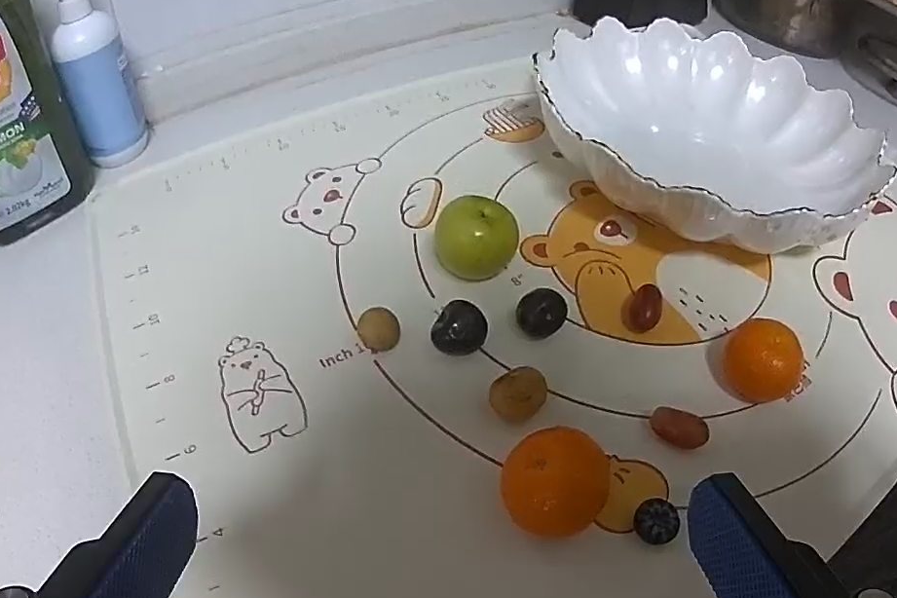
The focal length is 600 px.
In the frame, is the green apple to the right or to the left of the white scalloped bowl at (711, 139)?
left
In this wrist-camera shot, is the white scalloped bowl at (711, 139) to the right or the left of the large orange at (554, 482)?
right
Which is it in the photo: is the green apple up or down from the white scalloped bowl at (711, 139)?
down
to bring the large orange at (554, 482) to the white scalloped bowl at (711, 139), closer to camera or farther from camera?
farther
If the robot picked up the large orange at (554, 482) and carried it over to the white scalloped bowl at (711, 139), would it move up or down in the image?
up
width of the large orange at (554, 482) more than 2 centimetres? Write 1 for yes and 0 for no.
1
